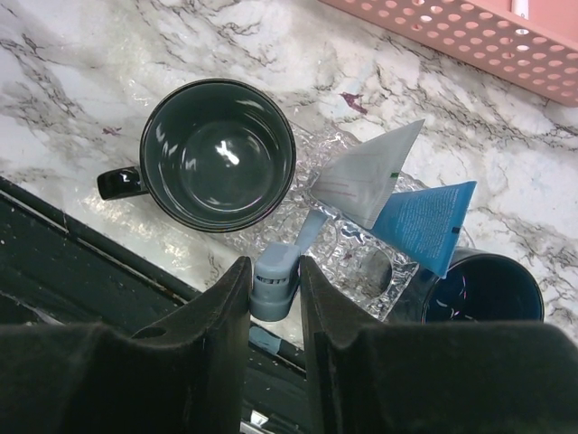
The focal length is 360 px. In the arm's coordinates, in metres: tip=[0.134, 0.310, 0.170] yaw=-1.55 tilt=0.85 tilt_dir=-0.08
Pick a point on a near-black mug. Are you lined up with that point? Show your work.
Near-black mug: at (218, 166)
Spot straight below the gripper: (277, 266)
Error right in the picture ~ -0.039 m
Error up in the picture ~ 0.061 m
Picture right, in the arm's axes = (cos(yaw), sin(yaw)) = (cos(-1.55), sin(-1.55)) = (0.021, -1.000)
Picture up, in the arm's axes = (-sin(yaw), cos(yaw)) = (1.000, 0.021)
Move = error right * picture right + error up * picture up = -0.039 * (0.021, -1.000) + 0.061 * (1.000, 0.021) = (0.060, 0.040) m
New position = tip + move = (0.134, 0.310) + (0.060, 0.040) = (0.194, 0.350) m
Distance to move = sqrt(0.060**2 + 0.040**2) = 0.072 m
Lined up (within 0.02 m)? 0.072 >= 0.02, so no
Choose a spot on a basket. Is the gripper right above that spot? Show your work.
Basket: at (533, 53)
Spot straight below the gripper: (277, 266)
Error right in the picture ~ 0.203 m
Error up in the picture ~ 0.142 m
Picture right, in the arm's axes = (cos(yaw), sin(yaw)) = (cos(-1.55), sin(-1.55)) = (0.021, -1.000)
Picture up, in the arm's axes = (-sin(yaw), cos(yaw)) = (1.000, 0.021)
Move = error right * picture right + error up * picture up = 0.203 * (0.021, -1.000) + 0.142 * (1.000, 0.021) = (0.146, -0.200) m
New position = tip + move = (0.134, 0.310) + (0.146, -0.200) = (0.280, 0.110) m
Distance to move = sqrt(0.146**2 + (-0.200)**2) = 0.248 m
Lined up (within 0.02 m)? 0.248 >= 0.02, so no
